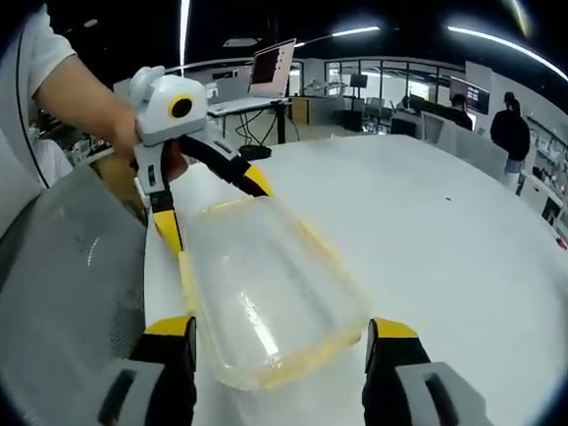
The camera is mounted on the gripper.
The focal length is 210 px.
Which of these two is further from the camera: the laptop at (x=270, y=68), the spot at (x=344, y=226)?
the laptop at (x=270, y=68)

Measure the straight-line distance from the spot at (x=357, y=270) to the laptop at (x=270, y=68).
about 0.79 metres

What is the distance between the camera and the spot at (x=233, y=60)?
about 4.67 metres

